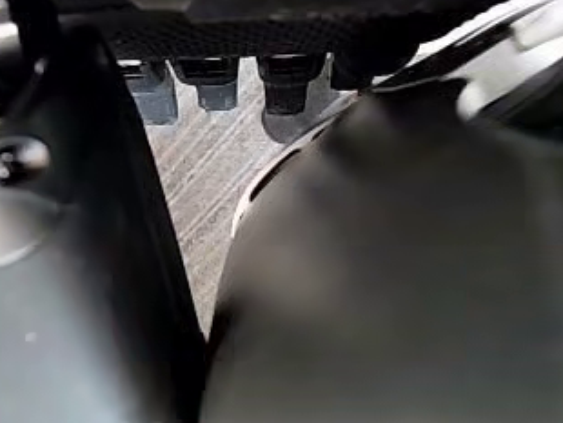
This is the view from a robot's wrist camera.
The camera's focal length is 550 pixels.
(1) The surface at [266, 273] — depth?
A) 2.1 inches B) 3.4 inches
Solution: B
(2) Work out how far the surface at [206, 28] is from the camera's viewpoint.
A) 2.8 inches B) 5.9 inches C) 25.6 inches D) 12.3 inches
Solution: A
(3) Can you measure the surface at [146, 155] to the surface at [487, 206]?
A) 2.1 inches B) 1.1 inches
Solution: A
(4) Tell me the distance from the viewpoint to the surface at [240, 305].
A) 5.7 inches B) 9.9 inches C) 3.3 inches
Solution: C
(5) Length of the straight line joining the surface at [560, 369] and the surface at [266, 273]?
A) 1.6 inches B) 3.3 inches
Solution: A
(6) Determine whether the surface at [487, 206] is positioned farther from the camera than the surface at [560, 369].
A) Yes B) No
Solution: A
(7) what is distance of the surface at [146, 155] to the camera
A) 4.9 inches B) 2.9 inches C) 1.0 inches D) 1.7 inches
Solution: B
